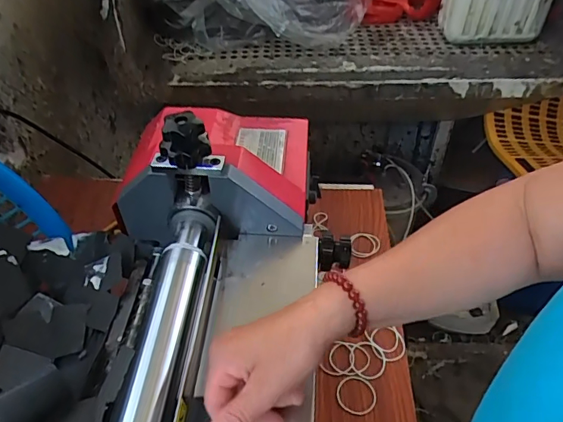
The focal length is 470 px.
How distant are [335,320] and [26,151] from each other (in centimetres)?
75.5

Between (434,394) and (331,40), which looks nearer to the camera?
(331,40)

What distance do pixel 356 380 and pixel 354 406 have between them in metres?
0.03

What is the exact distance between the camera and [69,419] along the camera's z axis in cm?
39.8

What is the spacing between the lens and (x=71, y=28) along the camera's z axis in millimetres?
1040

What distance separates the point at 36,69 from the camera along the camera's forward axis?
89.7 centimetres

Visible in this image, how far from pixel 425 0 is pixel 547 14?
0.26m

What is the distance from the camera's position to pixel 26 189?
502mm

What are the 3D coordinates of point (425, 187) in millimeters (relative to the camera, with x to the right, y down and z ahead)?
(417, -68, 1357)

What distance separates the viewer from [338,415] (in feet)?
1.85

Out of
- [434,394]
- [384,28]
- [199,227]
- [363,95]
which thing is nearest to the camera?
[199,227]

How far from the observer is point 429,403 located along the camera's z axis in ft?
4.07

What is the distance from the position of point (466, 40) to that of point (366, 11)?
0.784ft

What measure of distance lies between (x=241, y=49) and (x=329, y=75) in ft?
0.72

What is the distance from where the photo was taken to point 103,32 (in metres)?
0.83

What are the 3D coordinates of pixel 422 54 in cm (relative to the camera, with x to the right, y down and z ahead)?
(29.9, -33.1, 98.9)

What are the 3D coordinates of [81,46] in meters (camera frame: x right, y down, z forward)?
(-0.464, -0.383, 1.085)

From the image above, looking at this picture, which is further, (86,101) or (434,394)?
(434,394)

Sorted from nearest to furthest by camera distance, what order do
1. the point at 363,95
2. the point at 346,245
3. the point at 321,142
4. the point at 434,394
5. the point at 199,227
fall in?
the point at 199,227, the point at 346,245, the point at 363,95, the point at 434,394, the point at 321,142

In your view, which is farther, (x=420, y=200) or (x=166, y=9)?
(x=420, y=200)

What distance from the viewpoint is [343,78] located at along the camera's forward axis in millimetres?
935

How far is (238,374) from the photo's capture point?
33.2 centimetres

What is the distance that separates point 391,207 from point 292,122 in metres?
0.73
